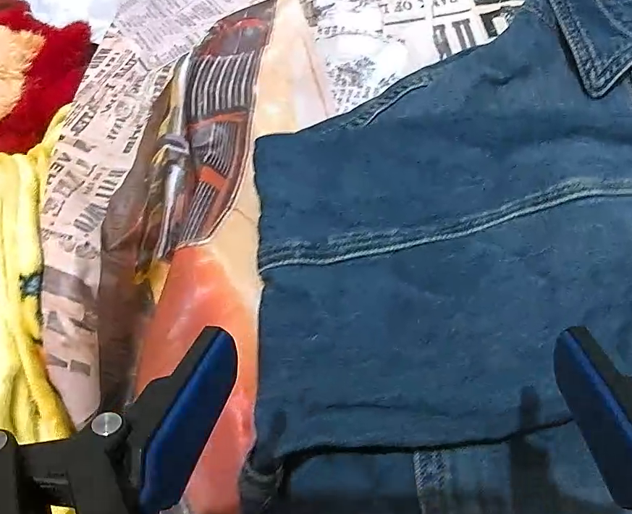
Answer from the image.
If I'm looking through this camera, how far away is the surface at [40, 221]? 25.9 cm
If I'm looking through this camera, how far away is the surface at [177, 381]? 9.4 cm
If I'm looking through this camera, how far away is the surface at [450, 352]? 17.5 cm
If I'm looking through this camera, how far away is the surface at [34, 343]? 22.3 cm
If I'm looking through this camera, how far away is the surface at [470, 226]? 20.6 cm
